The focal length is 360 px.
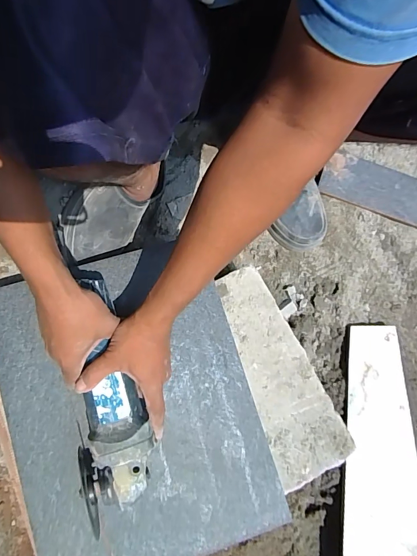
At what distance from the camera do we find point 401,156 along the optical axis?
27.87 inches

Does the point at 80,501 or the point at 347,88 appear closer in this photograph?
the point at 347,88

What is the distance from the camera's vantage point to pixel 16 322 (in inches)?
17.37

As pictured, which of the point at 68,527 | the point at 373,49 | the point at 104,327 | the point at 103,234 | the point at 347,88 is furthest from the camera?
the point at 103,234

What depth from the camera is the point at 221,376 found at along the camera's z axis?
1.615 feet

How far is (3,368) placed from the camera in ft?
1.405

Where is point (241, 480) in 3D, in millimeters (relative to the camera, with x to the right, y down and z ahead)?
(39, 264, 479)

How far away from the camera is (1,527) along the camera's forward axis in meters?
0.474

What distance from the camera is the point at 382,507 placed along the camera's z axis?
22.58 inches

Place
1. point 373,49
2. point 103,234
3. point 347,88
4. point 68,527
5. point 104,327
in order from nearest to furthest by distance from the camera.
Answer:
1. point 373,49
2. point 347,88
3. point 104,327
4. point 68,527
5. point 103,234

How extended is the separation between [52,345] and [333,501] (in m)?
0.495

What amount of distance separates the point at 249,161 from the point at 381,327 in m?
0.461

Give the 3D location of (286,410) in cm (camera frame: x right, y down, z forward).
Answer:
(10.3, 18.4, 51.9)

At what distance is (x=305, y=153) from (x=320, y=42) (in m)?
0.075

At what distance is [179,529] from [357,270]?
488mm

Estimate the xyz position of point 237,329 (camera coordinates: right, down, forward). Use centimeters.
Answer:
(3.6, 7.2, 51.9)

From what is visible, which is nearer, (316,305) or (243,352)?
(243,352)

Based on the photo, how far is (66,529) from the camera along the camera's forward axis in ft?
1.379

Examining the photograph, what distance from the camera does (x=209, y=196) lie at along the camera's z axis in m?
0.330

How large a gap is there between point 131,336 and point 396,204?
21.58 inches

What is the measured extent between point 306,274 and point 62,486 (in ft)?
1.620

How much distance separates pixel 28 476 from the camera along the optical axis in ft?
1.366
